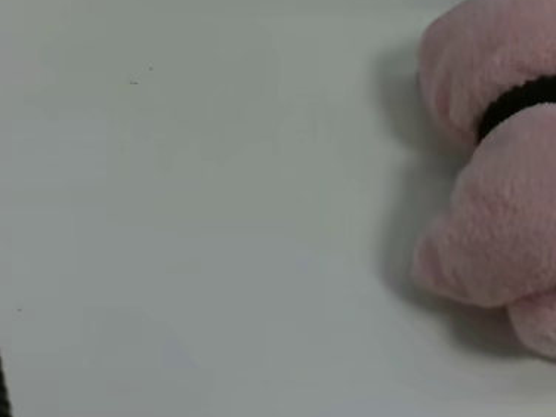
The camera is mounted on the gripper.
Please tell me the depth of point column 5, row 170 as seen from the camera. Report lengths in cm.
45.3 centimeters
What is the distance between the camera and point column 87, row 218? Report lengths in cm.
43.6 centimeters
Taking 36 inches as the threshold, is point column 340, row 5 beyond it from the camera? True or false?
false
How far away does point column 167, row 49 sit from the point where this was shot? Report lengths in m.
0.505 meters
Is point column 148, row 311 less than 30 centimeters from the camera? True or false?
false
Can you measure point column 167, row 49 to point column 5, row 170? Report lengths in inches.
4.5 inches
